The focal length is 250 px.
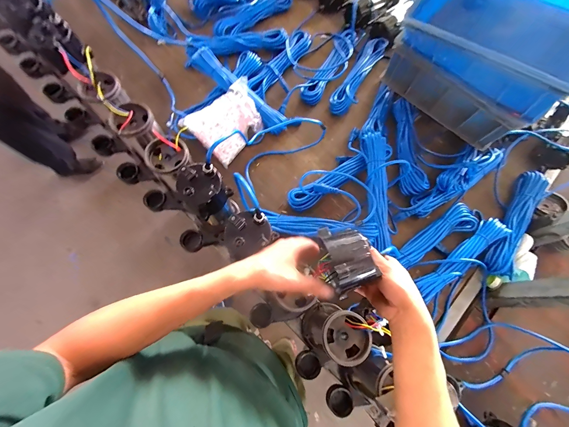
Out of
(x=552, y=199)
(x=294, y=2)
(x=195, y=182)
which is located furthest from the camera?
(x=294, y=2)

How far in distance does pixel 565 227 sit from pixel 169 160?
102.1cm

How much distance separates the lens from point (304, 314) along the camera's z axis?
61.5 cm

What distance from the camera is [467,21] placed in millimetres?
748

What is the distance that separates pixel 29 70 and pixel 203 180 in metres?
0.799

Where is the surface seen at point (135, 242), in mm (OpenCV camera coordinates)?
(-896, 172, 1498)

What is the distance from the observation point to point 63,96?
0.755 metres

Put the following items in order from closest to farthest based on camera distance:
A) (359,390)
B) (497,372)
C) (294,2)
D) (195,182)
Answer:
(195,182), (359,390), (497,372), (294,2)

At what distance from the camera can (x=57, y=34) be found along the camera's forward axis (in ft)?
1.879

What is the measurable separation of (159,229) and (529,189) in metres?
1.629

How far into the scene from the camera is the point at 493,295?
2.207 ft

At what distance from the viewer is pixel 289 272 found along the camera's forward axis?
372 mm

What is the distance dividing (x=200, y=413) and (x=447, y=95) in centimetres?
90.6

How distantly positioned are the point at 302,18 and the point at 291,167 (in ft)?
2.187

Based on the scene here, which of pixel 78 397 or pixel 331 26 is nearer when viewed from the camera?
pixel 78 397

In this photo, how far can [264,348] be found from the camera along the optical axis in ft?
1.678

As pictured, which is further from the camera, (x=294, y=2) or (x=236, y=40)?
(x=294, y=2)

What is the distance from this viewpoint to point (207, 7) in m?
0.954

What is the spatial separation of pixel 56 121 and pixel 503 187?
216.9 cm

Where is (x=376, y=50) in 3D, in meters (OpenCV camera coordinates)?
(0.334, -0.589, 0.903)

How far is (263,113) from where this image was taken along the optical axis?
752mm

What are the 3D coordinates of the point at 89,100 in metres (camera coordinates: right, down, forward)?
(-0.464, -0.269, 0.592)

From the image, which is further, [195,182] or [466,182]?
[466,182]
